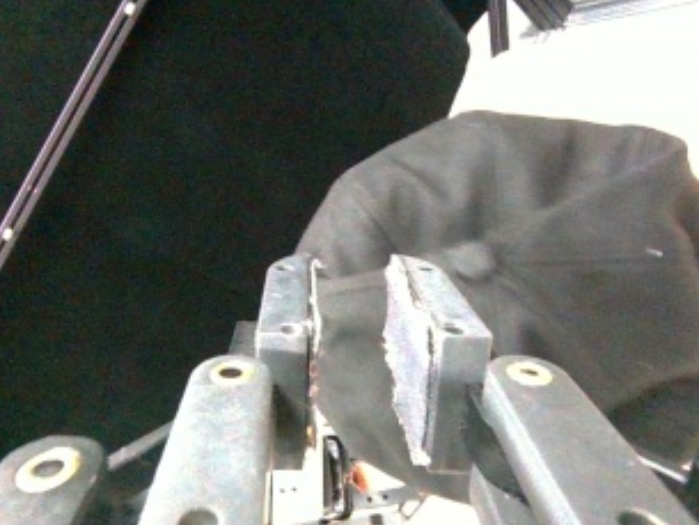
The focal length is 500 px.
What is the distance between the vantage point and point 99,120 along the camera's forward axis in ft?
3.44

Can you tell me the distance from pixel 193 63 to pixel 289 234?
0.49 m

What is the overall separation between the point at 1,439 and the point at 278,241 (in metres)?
0.85

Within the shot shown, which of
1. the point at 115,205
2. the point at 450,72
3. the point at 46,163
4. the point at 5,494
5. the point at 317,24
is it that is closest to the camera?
the point at 5,494

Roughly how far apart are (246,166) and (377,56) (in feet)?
1.50

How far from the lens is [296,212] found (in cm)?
134.7

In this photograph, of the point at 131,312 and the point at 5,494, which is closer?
the point at 5,494

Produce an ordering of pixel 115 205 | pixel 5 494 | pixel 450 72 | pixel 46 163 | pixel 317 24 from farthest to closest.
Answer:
pixel 450 72 > pixel 317 24 > pixel 115 205 > pixel 46 163 > pixel 5 494

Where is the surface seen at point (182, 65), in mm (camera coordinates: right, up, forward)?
(-381, 448, 1101)

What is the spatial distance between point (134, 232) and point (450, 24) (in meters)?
1.03

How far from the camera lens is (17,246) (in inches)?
41.03

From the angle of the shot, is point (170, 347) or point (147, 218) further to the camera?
point (170, 347)

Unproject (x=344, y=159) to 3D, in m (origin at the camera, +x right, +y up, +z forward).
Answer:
(-0.016, 0.282, 1.370)

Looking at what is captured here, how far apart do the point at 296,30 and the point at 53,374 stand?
40.81 inches

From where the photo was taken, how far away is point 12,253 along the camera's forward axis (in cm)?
104.1

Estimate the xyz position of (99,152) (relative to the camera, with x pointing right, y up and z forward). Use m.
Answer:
(-0.560, 0.247, 1.069)

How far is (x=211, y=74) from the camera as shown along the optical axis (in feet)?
3.73

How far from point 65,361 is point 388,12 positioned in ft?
3.97

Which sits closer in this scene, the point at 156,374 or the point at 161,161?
the point at 161,161

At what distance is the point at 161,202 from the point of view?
116.9 centimetres

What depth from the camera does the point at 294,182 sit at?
131.9 centimetres

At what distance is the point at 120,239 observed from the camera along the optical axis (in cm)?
114.7

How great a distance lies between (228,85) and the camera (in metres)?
1.17
